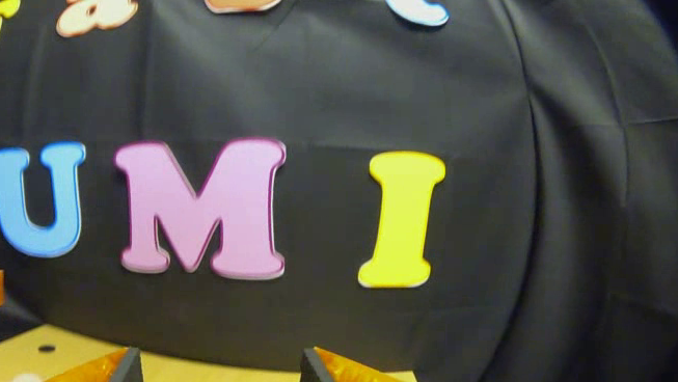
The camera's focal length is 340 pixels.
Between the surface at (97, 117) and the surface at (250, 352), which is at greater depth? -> surface at (250, 352)
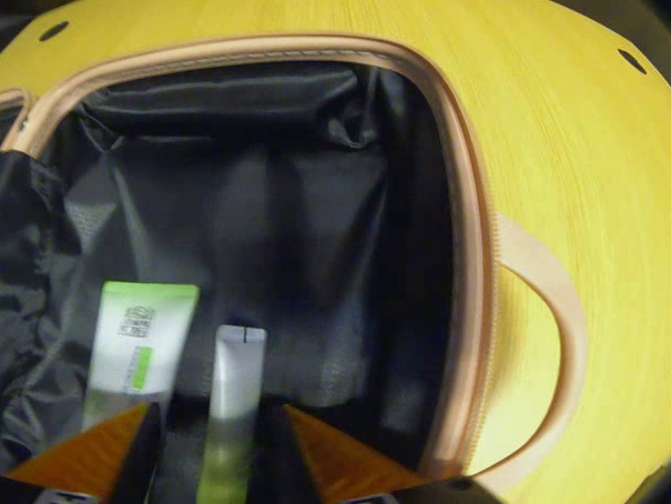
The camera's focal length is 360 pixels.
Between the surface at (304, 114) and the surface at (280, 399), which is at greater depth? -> surface at (304, 114)
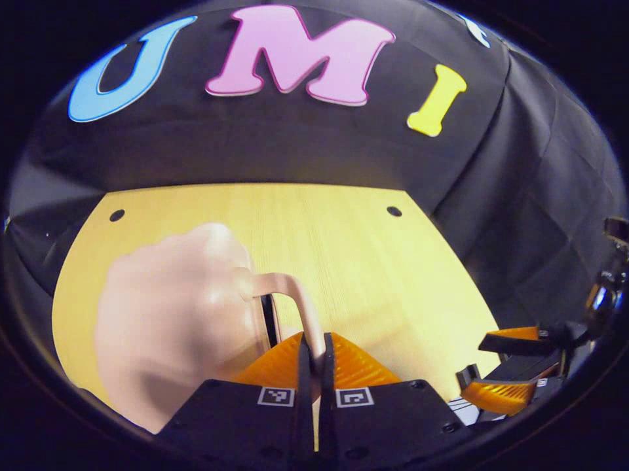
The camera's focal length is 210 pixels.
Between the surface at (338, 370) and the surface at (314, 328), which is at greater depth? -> surface at (314, 328)
